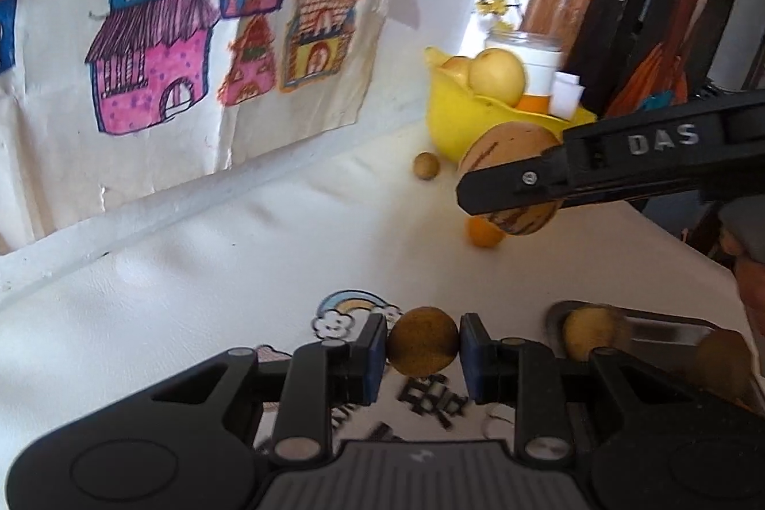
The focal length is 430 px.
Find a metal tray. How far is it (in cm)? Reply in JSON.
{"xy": [665, 329], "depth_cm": 29.8}
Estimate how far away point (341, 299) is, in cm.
24.9
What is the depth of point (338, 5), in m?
0.289
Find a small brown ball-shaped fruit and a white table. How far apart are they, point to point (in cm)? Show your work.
Small brown ball-shaped fruit: pixel (422, 344), depth ≈ 13.7 cm
White table: pixel (188, 283), depth ≈ 21.4 cm
Gap across the image ≈ 13.4 cm
Depth gap = 21.4 - 13.7 = 7.7 cm
Straight-line distance = √(gap across the image² + depth gap²) = √(13.4² + 7.7²) = 15.5 cm
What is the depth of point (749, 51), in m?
1.644
